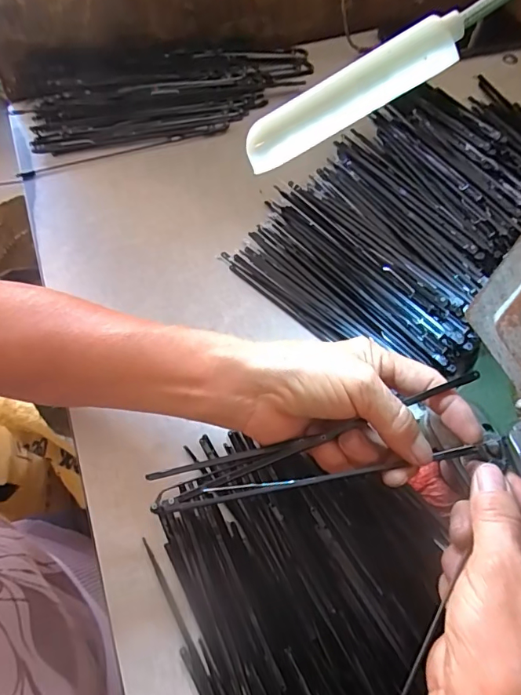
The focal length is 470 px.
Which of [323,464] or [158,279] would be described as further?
[158,279]

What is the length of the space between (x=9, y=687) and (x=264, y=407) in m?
0.16

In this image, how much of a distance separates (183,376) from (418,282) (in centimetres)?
19.1

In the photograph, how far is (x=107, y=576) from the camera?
28.0cm

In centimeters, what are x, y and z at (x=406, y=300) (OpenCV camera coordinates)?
(10.6, -3.4, 34.2)

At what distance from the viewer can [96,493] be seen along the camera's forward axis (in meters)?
0.31

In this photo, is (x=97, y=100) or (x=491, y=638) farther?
(x=97, y=100)

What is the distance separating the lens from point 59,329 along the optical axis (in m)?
0.27

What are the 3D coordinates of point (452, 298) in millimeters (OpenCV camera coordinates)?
(134, -34, 330)

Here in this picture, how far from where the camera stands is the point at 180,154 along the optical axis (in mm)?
467

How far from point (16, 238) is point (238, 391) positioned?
47.6 centimetres

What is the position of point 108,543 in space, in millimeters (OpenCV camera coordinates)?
(-92, 119, 288)

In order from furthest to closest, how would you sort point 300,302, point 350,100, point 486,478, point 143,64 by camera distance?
point 143,64, point 300,302, point 486,478, point 350,100

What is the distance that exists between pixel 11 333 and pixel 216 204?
22.9 cm

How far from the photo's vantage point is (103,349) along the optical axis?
0.26m

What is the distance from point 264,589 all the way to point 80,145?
42.2cm

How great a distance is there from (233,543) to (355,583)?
74mm

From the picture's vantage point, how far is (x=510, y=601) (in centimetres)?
18.6

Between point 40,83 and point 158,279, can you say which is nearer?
point 158,279

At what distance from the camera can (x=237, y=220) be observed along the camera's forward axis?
1.369ft

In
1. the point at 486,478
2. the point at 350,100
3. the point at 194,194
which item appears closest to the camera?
the point at 350,100

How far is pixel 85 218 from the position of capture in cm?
42.0

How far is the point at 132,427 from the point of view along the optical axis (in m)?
0.33
